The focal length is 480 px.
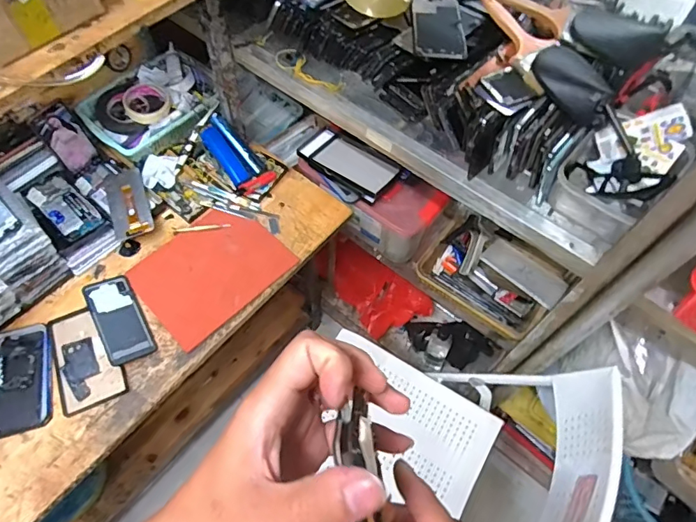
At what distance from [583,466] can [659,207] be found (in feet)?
1.26

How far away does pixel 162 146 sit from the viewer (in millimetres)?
953

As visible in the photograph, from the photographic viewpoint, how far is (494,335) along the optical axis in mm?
1013

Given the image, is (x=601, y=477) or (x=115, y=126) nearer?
(x=601, y=477)

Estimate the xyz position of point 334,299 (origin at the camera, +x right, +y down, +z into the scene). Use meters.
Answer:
(-0.041, 0.115, 1.445)

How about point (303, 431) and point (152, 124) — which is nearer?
point (303, 431)

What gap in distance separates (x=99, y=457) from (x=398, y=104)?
2.299ft

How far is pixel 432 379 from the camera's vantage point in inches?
43.37

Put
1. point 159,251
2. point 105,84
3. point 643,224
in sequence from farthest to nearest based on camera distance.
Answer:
1. point 105,84
2. point 159,251
3. point 643,224

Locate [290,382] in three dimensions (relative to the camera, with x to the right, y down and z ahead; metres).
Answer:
(-0.030, 0.063, 0.251)

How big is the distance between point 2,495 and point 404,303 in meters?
1.00

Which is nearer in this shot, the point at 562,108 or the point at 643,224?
the point at 643,224

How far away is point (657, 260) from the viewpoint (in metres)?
0.58

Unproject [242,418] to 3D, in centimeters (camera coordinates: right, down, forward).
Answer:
(-5.4, 8.0, 24.4)

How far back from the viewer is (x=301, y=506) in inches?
8.00

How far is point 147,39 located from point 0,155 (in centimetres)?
37.4

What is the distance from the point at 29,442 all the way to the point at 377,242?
2.358 ft

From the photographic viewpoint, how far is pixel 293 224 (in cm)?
92.1

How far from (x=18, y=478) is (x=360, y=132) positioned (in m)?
0.71

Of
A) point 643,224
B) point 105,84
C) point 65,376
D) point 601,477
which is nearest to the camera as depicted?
point 643,224

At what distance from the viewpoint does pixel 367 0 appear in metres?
0.73

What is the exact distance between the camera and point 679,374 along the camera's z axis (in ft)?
2.68

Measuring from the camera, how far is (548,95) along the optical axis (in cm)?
66.9
